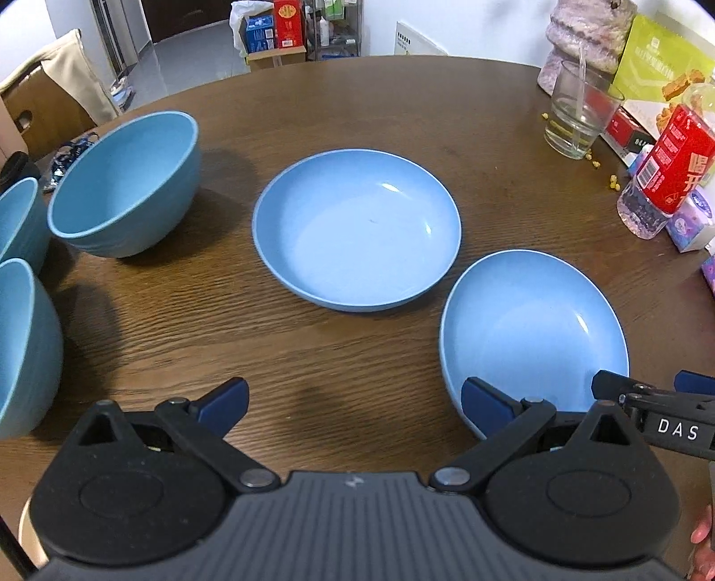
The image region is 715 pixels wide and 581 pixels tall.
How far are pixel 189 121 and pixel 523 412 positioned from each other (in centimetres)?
30.2

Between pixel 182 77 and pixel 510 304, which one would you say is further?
pixel 182 77

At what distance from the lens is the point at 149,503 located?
0.044 m

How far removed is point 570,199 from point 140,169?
449 millimetres

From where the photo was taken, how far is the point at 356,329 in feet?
0.733

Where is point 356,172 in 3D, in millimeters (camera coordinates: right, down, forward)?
(0, -106, 266)

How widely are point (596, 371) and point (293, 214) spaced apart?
0.261 meters

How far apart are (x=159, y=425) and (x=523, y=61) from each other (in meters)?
0.880

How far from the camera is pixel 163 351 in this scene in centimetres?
21.1

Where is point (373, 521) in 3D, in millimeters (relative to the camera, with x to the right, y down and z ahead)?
(3, 38, 48)

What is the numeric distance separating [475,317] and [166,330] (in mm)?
221

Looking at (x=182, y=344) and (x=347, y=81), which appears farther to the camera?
(x=347, y=81)

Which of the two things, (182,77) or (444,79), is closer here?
(444,79)

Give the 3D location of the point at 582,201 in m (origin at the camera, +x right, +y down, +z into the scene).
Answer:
(0.247, -0.106, 0.294)

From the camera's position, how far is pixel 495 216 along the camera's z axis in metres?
0.275

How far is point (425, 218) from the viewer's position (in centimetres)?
25.3

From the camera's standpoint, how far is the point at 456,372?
7.49 inches

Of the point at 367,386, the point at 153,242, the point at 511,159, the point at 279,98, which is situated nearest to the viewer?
the point at 367,386

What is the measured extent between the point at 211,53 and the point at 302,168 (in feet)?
11.052

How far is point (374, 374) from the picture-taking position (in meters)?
0.209

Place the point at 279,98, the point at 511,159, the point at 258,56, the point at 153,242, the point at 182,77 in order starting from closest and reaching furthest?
the point at 153,242, the point at 511,159, the point at 279,98, the point at 258,56, the point at 182,77

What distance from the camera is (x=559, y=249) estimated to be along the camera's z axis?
26.1cm

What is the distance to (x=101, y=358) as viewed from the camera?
0.673 ft
